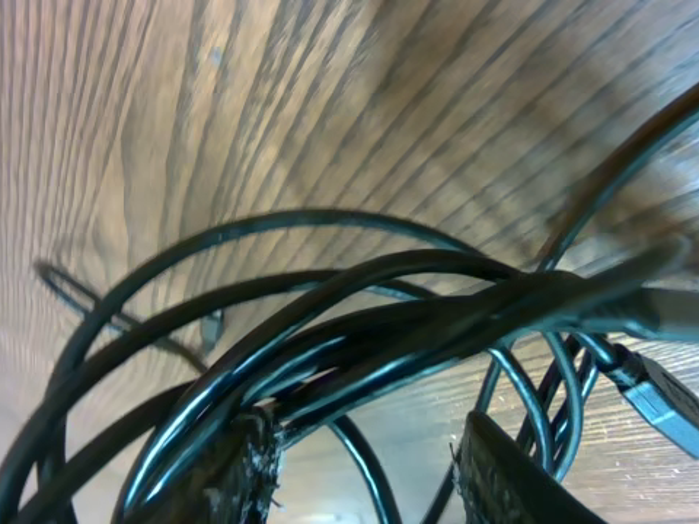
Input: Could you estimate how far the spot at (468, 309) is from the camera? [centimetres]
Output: About 9.2cm
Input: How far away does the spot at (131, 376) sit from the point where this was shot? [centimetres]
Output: About 34.9cm
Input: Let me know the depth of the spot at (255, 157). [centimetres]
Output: About 15.9cm
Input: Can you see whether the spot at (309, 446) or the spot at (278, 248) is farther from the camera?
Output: The spot at (309, 446)
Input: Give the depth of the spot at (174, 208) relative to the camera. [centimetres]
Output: About 19.7cm
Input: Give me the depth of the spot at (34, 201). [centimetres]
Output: About 24.1cm
